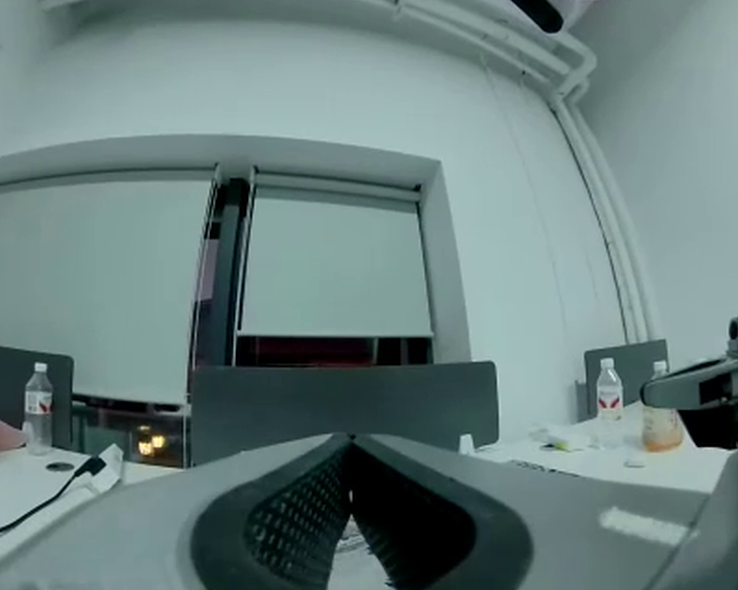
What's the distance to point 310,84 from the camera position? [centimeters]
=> 97.9 centimeters
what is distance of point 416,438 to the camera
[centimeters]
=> 65.0 centimeters
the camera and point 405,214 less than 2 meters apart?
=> Yes
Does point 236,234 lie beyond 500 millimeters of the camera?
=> Yes
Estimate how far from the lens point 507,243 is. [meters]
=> 1.023 meters
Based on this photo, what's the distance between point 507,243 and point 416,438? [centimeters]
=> 78.2 centimeters
